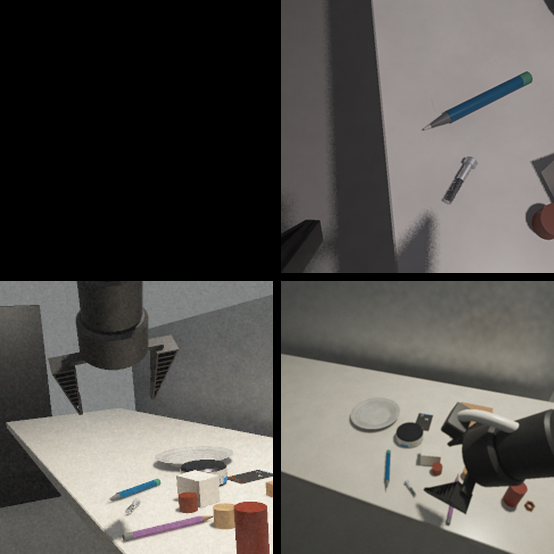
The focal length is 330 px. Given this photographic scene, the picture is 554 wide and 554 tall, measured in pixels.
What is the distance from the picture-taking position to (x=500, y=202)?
0.292 m

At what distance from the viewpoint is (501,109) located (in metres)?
0.332

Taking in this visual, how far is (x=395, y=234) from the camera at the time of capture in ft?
0.924

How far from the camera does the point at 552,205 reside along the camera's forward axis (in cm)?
26.6

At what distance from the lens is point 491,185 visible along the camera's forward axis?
0.981ft

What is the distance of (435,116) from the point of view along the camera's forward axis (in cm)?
32.9

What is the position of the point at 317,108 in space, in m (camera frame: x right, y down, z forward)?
(-0.296, -0.083, 1.048)

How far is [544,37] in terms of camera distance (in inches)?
14.65

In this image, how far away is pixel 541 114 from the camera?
1.083 feet

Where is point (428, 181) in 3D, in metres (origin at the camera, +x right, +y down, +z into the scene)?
(0.010, 0.041, 0.301)

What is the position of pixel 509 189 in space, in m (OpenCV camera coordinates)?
(0.085, 0.049, 0.297)

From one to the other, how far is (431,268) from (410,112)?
14.7 cm

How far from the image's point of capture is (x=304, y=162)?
0.975 m
